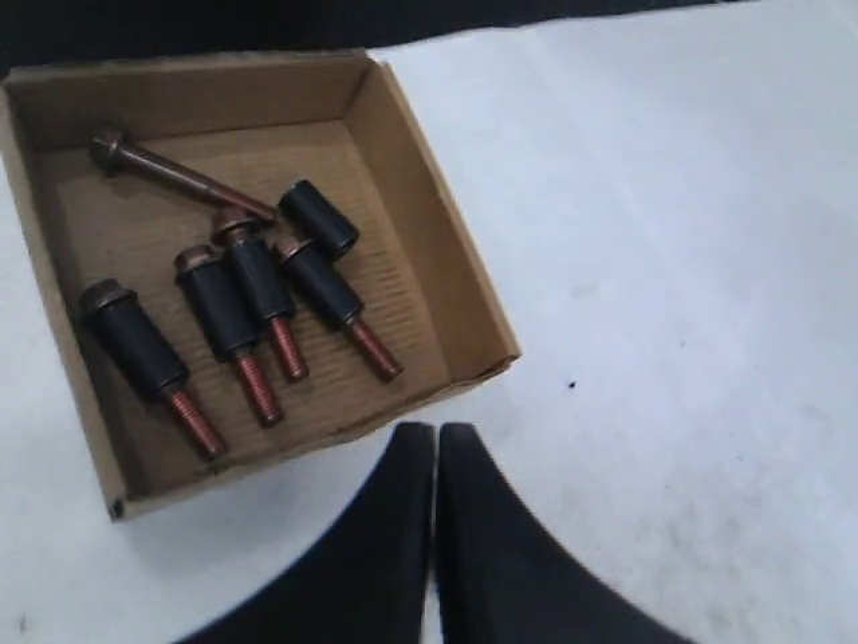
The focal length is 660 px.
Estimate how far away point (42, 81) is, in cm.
23.4
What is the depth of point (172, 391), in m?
0.230
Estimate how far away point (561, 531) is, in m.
0.281
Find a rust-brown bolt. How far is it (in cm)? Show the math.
Position in the image: (236, 228)
Opposite edges: (222, 208), (306, 364)
Apparent size = sqrt((306 - 222)**2 + (364 - 208)**2) = 177 px
Real size ~ 7.0 cm
Distance from the camera = focal length * real size / apparent size = 660 * 7.0 / 177 = 26.1 cm
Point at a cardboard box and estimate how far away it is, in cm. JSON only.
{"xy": [258, 121], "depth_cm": 30.1}
